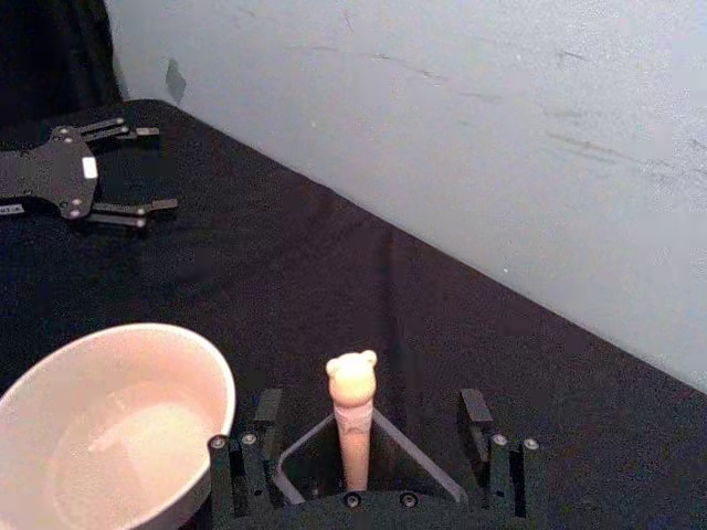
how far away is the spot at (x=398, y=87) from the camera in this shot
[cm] That's 44.1 centimeters.
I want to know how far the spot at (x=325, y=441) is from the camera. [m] Maybe 0.194 meters.
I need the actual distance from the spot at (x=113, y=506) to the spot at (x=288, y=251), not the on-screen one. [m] Approximately 0.278 meters.
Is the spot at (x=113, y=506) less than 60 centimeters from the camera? Yes
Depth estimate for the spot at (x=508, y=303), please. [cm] Somewhere near 42.8 centimeters.
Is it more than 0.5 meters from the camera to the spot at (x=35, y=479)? No
